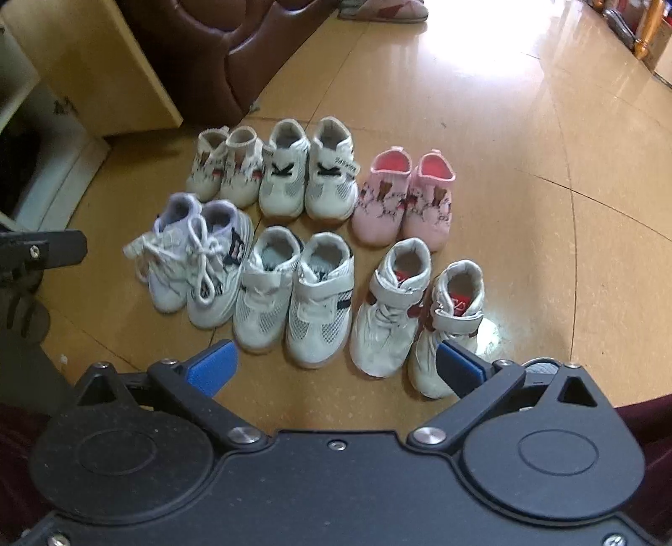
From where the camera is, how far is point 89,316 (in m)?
0.410

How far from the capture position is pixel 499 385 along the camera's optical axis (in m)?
0.074

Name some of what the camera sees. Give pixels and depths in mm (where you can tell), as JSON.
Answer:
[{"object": "light wooden cabinet panel", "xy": [92, 71]}, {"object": "brown leather sofa", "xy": [235, 45], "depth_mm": 423}]

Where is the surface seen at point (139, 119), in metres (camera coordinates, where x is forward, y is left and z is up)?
(0.415, 0.346, 0.269)

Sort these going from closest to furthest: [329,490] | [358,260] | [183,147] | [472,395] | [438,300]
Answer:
1. [329,490]
2. [472,395]
3. [438,300]
4. [358,260]
5. [183,147]

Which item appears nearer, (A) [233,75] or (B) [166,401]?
(B) [166,401]

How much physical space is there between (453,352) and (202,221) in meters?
0.334

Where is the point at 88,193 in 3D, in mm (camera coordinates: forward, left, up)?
(518, 555, 180)

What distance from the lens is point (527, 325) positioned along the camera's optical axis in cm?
34.9

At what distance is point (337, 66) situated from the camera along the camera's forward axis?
0.562 meters

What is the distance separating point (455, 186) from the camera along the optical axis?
0.429 meters

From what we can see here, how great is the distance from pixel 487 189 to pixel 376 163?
178mm

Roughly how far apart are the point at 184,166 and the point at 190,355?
0.335m

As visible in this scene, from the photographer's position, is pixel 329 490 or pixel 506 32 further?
pixel 506 32

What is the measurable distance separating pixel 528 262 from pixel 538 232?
5.5 centimetres

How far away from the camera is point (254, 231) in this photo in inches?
17.08

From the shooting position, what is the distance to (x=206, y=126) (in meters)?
0.517

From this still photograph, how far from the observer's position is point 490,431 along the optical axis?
5.5cm
